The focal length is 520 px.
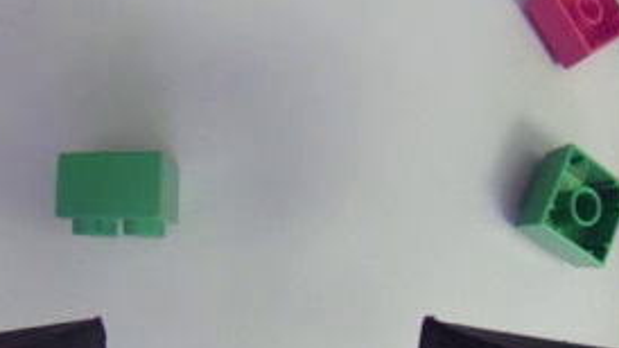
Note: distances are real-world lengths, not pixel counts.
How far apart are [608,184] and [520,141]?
3.8 centimetres

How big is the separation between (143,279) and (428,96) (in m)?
0.118

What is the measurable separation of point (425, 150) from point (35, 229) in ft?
0.461

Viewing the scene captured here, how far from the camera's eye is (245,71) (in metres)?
0.177

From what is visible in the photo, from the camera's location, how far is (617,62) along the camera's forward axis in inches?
7.62

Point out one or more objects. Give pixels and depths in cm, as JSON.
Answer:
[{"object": "green brick", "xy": [116, 190], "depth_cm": 13.6}]

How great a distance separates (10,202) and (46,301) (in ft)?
0.126

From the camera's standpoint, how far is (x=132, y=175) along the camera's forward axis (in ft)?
0.448

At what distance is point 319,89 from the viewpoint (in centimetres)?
17.8

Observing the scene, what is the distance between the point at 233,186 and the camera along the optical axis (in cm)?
17.0

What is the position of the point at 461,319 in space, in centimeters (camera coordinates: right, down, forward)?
(5.4, 5.0, 17.0)

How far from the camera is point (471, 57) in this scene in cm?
18.6

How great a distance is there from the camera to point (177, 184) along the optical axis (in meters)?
0.163

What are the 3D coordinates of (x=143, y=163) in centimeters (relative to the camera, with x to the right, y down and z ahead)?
(-4.6, -0.3, 13.7)

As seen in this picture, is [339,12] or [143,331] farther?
[339,12]

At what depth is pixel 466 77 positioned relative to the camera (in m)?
0.184
